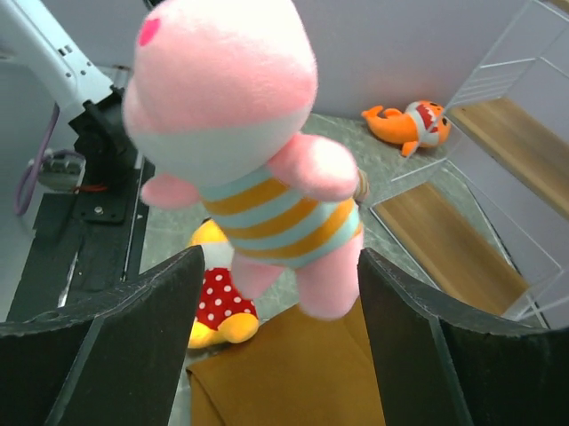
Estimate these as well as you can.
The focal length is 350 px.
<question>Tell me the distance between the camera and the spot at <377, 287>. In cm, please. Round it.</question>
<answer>approximately 11 cm</answer>
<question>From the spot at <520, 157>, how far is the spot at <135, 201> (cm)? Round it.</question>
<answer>approximately 58 cm</answer>
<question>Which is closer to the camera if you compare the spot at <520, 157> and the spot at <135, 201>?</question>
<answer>the spot at <520, 157></answer>
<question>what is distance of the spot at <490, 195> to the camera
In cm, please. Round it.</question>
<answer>approximately 79 cm</answer>
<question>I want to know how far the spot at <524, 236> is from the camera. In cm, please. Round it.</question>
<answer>approximately 72 cm</answer>
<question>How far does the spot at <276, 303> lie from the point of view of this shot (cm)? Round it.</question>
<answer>approximately 52 cm</answer>
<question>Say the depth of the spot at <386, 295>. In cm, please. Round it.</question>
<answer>approximately 10 cm</answer>
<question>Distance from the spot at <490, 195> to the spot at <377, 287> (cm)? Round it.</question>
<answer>approximately 81 cm</answer>
